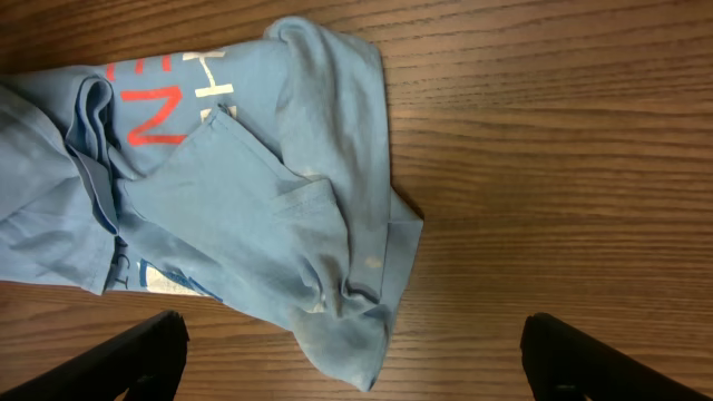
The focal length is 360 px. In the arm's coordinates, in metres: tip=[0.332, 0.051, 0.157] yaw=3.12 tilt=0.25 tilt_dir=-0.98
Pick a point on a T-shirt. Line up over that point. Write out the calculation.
T-shirt: pixel (194, 162)
Where the gripper would land: (387, 201)
Error right in the image ≈ -0.134 m
Error up in the image ≈ 0.024 m
Image right, in the arm's axes = (cos(yaw), sin(yaw)) = (cos(3.12), sin(3.12)) = (-1.000, 0.022)
Image up, in the arm's axes = (-sin(yaw), cos(yaw)) = (-0.022, -1.000)
Move = error right × image right + error up × image up = -0.134 × (-1.000, 0.022) + 0.024 × (-0.022, -1.000) = (0.133, -0.027) m
Target = tip + move = (0.332, 0.051) + (0.133, -0.027) = (0.465, 0.024) m
Length of the move = √(0.133² + (-0.027)²) = 0.136 m
Lined up before the move (within 0.02 m)? 0.136 ≥ 0.02, so no
